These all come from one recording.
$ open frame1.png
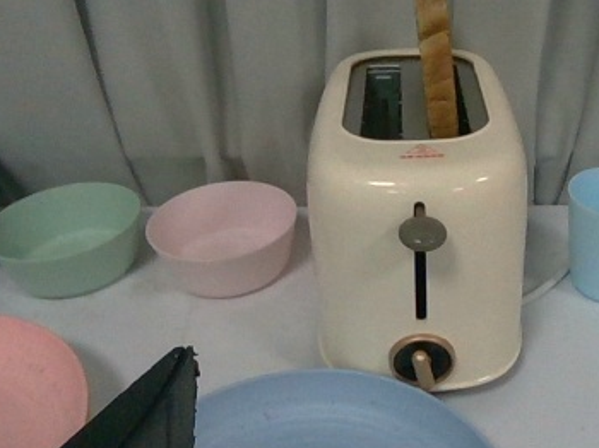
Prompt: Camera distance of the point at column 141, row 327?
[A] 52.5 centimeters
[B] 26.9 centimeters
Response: A

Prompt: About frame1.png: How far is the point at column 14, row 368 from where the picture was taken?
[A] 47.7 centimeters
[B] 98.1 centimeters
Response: A

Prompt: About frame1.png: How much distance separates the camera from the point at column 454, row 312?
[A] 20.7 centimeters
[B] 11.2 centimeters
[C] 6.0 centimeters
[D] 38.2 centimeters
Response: D

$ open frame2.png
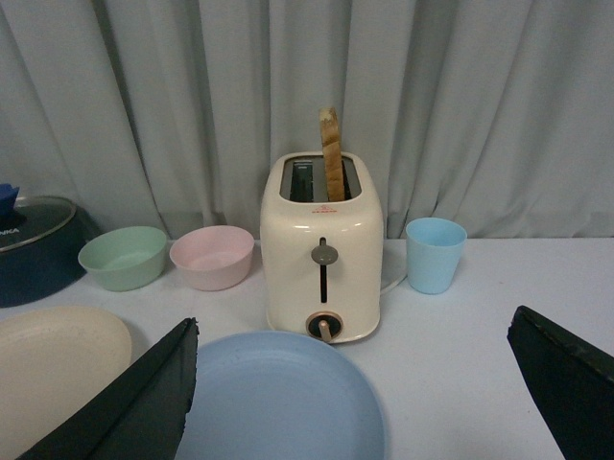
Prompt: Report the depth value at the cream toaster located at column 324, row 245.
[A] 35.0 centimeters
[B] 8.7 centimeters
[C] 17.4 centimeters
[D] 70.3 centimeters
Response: A

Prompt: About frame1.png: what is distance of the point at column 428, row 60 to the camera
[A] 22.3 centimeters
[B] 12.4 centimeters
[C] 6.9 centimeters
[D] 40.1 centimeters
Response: D

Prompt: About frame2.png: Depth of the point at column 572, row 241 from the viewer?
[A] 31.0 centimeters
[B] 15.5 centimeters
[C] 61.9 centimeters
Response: C

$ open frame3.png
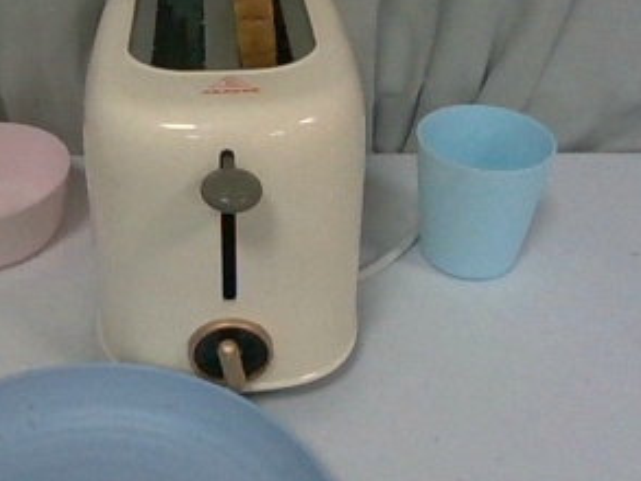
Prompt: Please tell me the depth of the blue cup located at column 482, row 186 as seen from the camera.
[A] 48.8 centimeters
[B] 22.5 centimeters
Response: A

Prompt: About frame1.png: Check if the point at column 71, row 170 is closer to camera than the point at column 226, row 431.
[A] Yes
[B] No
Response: B

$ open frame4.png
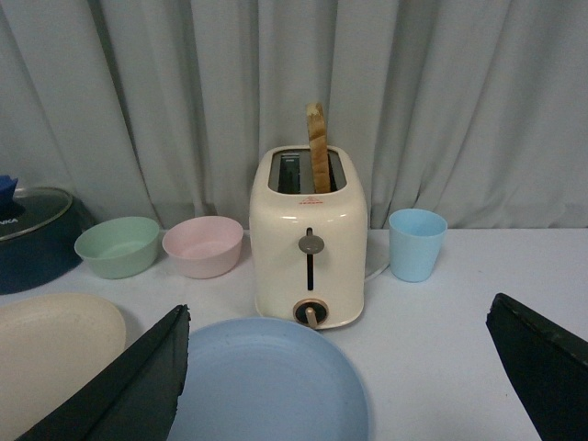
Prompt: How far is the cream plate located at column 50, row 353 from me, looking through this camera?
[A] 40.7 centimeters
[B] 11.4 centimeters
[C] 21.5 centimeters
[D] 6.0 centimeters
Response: A

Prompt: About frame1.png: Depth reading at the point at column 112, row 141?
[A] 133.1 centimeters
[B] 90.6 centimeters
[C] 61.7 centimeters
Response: C

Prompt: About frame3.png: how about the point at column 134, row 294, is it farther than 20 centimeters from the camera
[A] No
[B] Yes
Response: B

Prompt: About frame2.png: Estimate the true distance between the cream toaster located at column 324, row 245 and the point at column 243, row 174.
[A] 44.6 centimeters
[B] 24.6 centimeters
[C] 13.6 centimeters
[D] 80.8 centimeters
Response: B

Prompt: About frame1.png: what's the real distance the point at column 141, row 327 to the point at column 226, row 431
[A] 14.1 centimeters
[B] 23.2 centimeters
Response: A

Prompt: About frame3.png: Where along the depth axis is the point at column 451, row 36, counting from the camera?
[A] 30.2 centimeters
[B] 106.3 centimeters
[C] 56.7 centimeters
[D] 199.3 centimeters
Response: C

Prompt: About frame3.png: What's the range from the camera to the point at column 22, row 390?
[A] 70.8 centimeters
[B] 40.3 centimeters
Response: B

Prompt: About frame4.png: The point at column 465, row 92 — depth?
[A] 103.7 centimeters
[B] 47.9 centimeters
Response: B

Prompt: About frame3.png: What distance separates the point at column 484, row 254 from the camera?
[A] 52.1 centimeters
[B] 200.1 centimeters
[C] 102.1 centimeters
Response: A

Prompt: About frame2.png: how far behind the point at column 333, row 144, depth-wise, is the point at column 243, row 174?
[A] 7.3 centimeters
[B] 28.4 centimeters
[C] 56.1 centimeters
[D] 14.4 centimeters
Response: D

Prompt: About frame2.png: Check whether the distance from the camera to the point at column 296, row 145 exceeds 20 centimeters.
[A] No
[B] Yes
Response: B

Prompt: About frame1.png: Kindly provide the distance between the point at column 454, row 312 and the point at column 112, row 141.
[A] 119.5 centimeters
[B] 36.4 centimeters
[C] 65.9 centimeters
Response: B

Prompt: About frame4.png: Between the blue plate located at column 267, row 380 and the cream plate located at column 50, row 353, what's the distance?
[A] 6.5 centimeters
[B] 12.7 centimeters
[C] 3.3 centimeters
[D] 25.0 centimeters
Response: D

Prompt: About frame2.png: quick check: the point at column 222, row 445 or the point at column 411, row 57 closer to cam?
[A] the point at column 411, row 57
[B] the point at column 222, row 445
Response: B

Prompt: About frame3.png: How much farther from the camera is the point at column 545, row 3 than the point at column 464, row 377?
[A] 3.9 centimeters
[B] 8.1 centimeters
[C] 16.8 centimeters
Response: B

